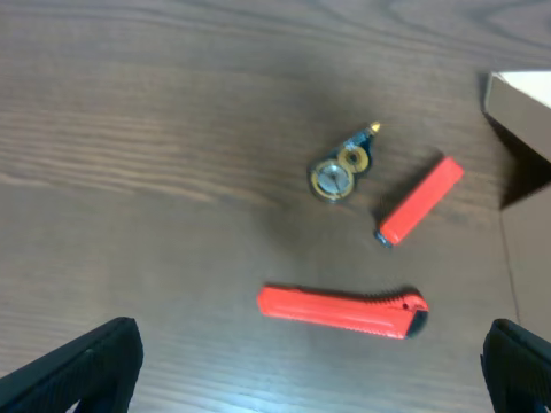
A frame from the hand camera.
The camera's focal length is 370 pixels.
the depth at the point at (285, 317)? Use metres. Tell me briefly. It's 0.323 metres away.
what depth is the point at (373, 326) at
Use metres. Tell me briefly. Estimated at 0.311 metres.
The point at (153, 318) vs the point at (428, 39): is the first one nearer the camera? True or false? True.
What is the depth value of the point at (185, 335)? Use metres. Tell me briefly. 0.332 metres or so.
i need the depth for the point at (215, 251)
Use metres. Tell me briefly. 0.351 metres, roughly.
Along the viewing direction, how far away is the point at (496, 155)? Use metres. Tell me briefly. Estimated at 0.363 metres.
